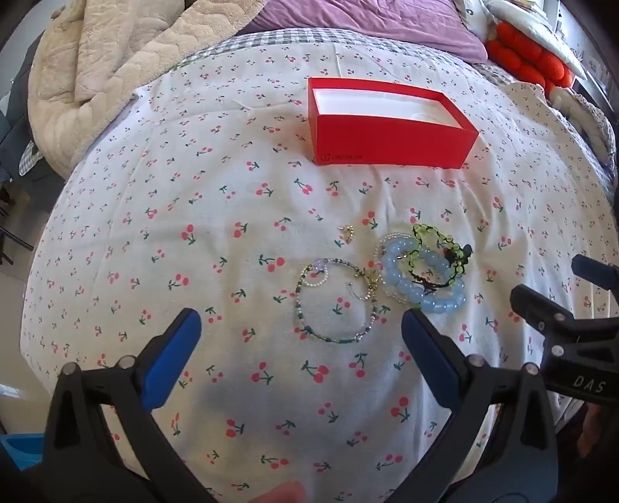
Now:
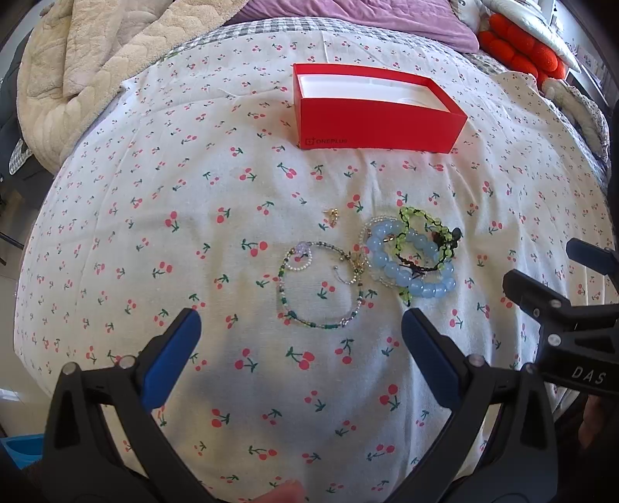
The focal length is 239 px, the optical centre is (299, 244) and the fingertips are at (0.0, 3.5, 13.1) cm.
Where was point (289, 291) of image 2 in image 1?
[305, 306]
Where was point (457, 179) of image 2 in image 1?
[468, 195]
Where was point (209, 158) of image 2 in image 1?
[225, 171]
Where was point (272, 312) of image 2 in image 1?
[288, 326]
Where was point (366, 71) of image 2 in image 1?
[379, 86]
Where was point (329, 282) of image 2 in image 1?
[344, 298]
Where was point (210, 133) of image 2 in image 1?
[226, 146]
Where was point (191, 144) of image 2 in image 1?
[206, 156]
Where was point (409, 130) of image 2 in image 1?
[422, 146]
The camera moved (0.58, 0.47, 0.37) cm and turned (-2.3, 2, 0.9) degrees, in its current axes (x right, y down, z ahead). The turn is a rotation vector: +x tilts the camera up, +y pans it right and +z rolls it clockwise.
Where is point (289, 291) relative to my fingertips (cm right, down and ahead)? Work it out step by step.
In image 1: (305, 306)
Lens distortion: small
Without the rotation = (305, 306) rotated by (2.3, -2, -0.9) degrees = (298, 296)
Parallax in x = 298 - 289 = 9 px, too small to triangulate
Depth ≈ 15.7 cm
Right of the camera = (x - centre x) · depth / focal length = (289 - 299) · 15.7 / 239 = -0.7 cm
Down from the camera = (y - centre y) · depth / focal length = (291 - 244) · 15.7 / 239 = 3.1 cm
From the fingertips = (right, down, depth) - fingertips = (-0.7, 3.1, 15.7) - (0.0, 3.5, 13.1) = (-0.7, -0.4, 2.6) cm
Would closing now pinch that exact spot? no
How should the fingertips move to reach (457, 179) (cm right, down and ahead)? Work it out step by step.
In image 1: (468, 195)
Lens distortion: too large to triangulate
Depth ≈ 20.0 cm
Right of the camera ≈ 16.2 cm
Down from the camera ≈ -6.6 cm
From the fingertips = (right, down, depth) - fingertips = (16.2, -6.6, 20.0) - (0.0, 3.5, 13.1) = (16.2, -10.1, 6.9) cm
Would closing now pinch that exact spot? no
